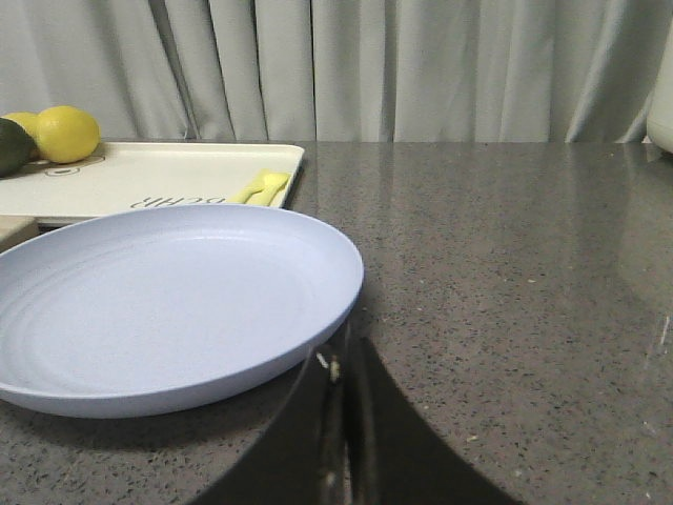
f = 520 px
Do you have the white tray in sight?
yes

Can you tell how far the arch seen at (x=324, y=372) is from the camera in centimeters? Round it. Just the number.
not in frame

